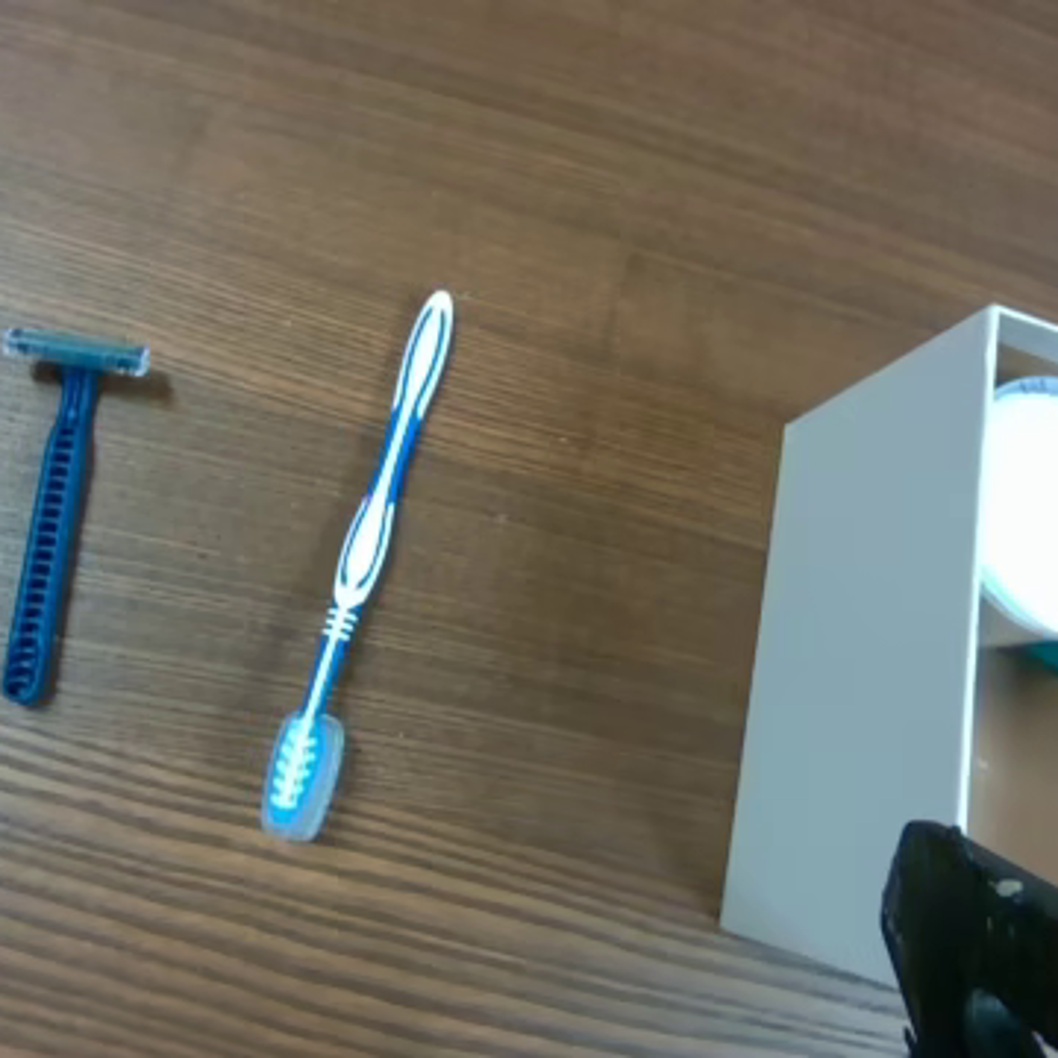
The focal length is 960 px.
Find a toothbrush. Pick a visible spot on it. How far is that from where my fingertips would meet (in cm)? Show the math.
Where the fingertips would meet: pixel (423, 870), depth: about 9.5 cm
Toothbrush: pixel (310, 745), depth: about 27.6 cm
Forward = object depth - fingertip depth = 27.6 - 9.5 = 18.1 cm
Right of the fingertips: about -3.5 cm
Down from the fingertips: about 2.8 cm
Straight-line distance = sqrt(forward^2 + right^2 + down^2) = sqrt(18.1^2 + (-3.5)^2 + 2.8^2) = 18.6 cm
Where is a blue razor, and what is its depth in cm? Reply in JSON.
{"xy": [89, 357], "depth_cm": 29.4}
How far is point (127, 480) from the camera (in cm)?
30.3
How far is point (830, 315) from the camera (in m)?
0.378
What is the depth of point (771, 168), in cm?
39.0
